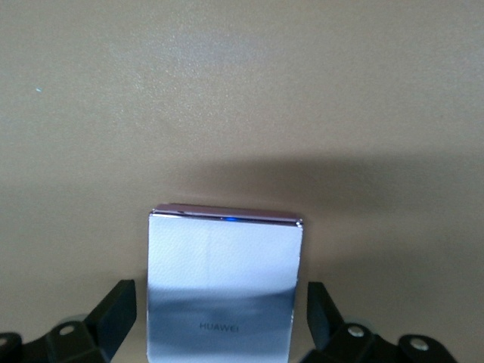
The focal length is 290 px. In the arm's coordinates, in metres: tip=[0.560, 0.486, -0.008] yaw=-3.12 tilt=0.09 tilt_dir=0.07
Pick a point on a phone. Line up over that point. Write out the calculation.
Phone: pixel (223, 283)
Spot straight below the gripper: (224, 289)
Offset right in the picture ~ 0.002 m
Offset up in the picture ~ 0.013 m
Picture right, in the arm's axes = (cos(yaw), sin(yaw)) = (cos(-3.12), sin(-3.12)) = (-1.000, -0.022)
Picture up, in the arm's axes = (-sin(yaw), cos(yaw)) = (0.022, -1.000)
Move = offset right * picture right + offset up * picture up = 0.002 * (-1.000, -0.022) + 0.013 * (0.022, -1.000) = (-0.002, -0.013) m
New position = tip + move = (0.560, 0.486) + (-0.002, -0.013) = (0.558, 0.473) m
Distance to move = sqrt((-0.002)**2 + (-0.013)**2) = 0.013 m
Lined up before moving (within 0.02 m)? 0.013 < 0.02, so yes
